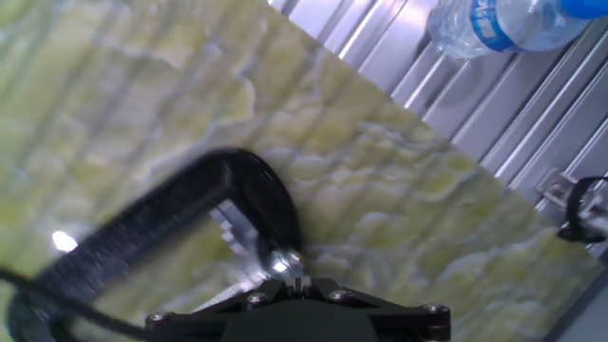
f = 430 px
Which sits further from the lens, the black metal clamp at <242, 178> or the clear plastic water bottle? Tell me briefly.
It's the black metal clamp.
